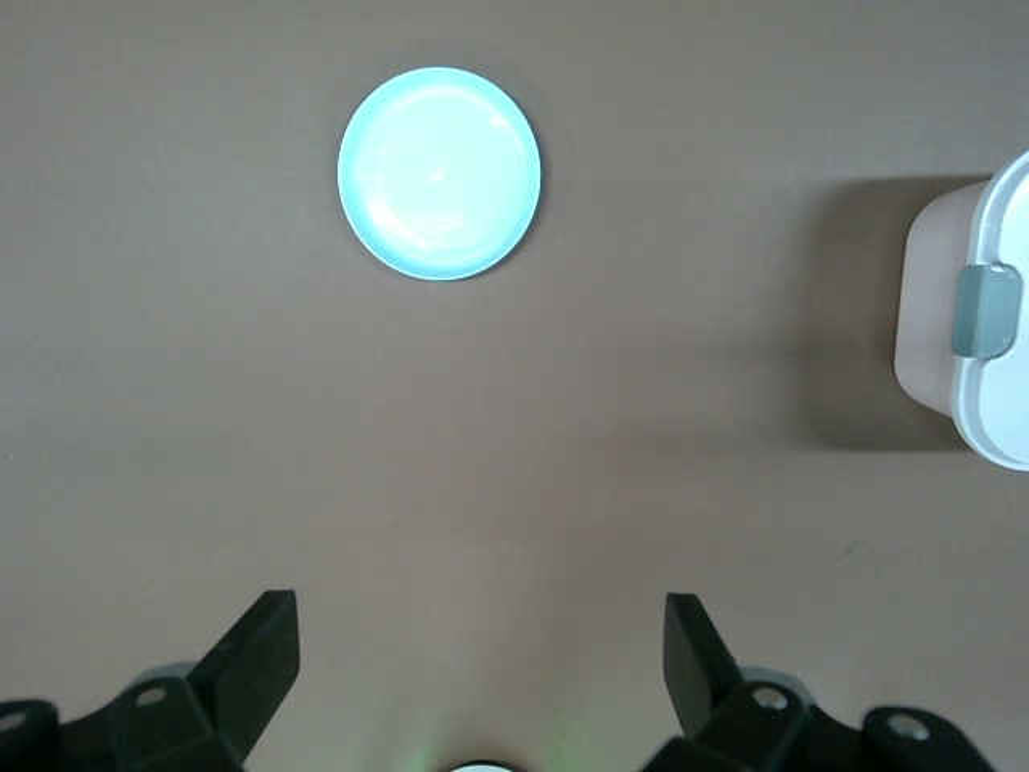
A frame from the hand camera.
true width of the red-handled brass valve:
no red-handled brass valve in this image
